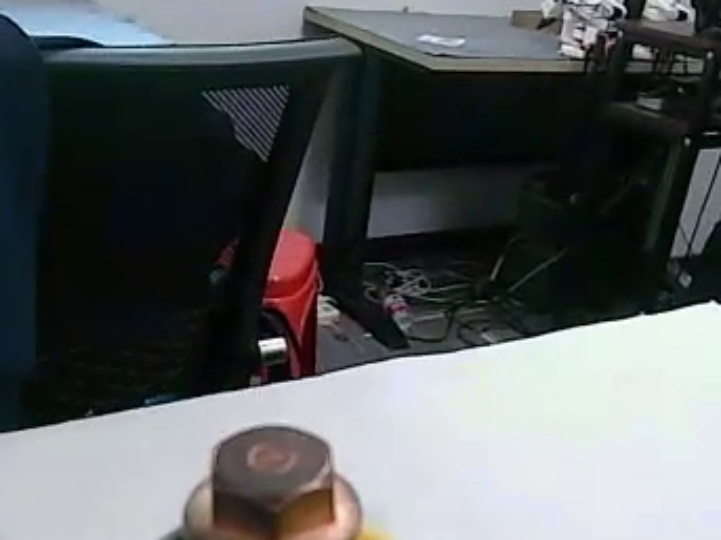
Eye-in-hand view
camera range to the surface at (614,251) = 2.70 m
further back: the surface at (570,80) or the surface at (356,351) = the surface at (570,80)
camera-to-surface at (648,206) distance = 2.58 m
depth reading for the surface at (589,64) = 2.58 m
the surface at (623,57) depth estimate = 2.42 m
the surface at (656,181) z-depth = 2.51 m
dist the surface at (570,80) to the surface at (589,64) = 0.26 m
